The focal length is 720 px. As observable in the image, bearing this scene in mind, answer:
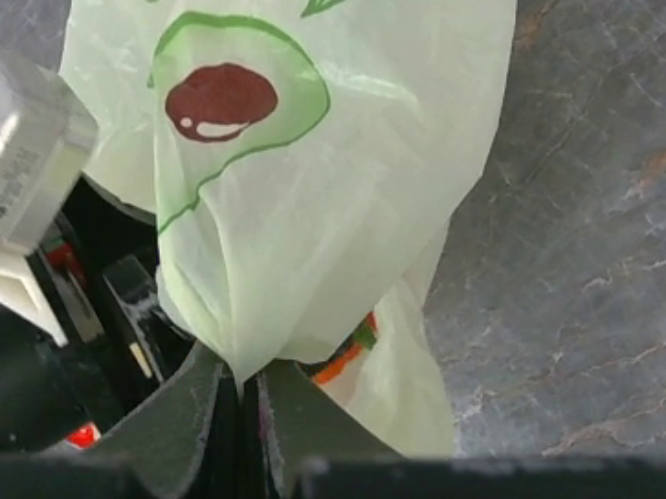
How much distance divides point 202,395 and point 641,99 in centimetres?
34.6

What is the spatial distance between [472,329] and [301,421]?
1.098 feet

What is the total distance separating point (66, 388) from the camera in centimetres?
21.5

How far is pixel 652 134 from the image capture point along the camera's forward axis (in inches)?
14.87

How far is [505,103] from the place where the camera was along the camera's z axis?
1.341ft

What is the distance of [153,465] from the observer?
7.3cm

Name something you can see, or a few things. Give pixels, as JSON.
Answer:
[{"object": "plastic bag", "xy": [292, 57]}]

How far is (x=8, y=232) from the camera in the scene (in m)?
0.17

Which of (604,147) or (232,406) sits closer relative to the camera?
(232,406)

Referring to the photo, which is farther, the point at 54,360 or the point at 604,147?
the point at 604,147

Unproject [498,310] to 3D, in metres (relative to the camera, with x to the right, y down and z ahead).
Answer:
(0.089, 0.033, 0.407)

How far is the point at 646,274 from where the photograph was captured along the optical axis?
377 millimetres

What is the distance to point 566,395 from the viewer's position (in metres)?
0.39

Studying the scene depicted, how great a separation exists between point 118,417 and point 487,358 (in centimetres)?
24.8

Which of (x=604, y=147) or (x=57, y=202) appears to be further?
(x=604, y=147)

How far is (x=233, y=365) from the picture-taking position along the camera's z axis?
0.11 meters

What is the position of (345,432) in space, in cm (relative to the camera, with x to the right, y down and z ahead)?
(0.1, 2.1, 8.6)

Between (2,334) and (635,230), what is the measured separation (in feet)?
1.00
